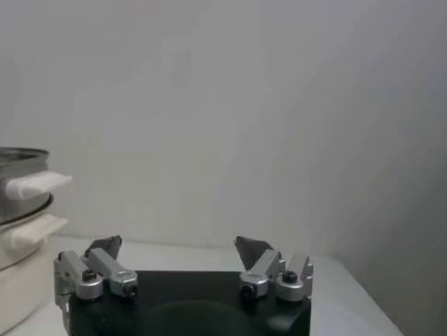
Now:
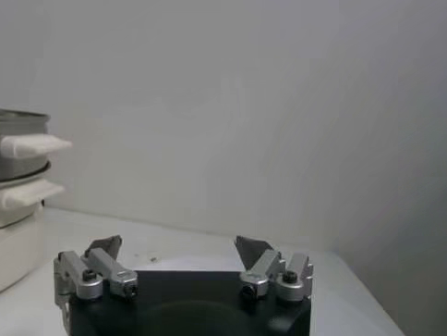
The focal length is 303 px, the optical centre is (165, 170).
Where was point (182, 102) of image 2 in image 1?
[174, 123]
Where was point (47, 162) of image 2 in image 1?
[50, 196]
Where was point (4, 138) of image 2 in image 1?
[8, 182]
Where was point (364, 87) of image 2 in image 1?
[346, 96]
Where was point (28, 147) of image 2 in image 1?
[32, 188]
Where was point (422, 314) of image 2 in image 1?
[427, 310]
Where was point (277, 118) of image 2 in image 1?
[267, 131]
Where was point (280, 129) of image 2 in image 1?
[270, 141]
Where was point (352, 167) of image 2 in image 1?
[343, 172]
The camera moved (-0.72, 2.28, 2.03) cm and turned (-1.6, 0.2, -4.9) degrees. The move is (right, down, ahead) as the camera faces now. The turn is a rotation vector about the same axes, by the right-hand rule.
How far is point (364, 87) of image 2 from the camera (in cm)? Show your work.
Same point in image 1: (346, 96)
Lens distortion: small
With the camera's turn undone = (346, 96) rotated by (1.6, -0.2, 4.9) degrees = (352, 103)
Parallax in y = 103 - 87 = 16 px
Pixels from centre = 103 - 170 = -67 px
Depth = (focal length × move down - pixels from centre × move ahead) / parallax = (303 × 2.28 - (-67) × 2.03) / 16 = (690.84 - (-136.01)) / 16 = 826.85 / 16 = 51.7 cm
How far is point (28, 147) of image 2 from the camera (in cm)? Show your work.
Same point in image 1: (32, 188)
Lens distortion: small
With the camera's turn undone = (32, 188) rotated by (1.6, -0.2, 4.9) degrees = (30, 168)
Parallax in y = 168 - 147 = 21 px
Pixels from centre = 168 - 170 = -2 px
Depth = (focal length × move down - pixels from centre × move ahead) / parallax = (303 × 2.28 - (-2) × 2.03) / 21 = (690.84 - (-4.06)) / 21 = 694.9 / 21 = 33.1 cm
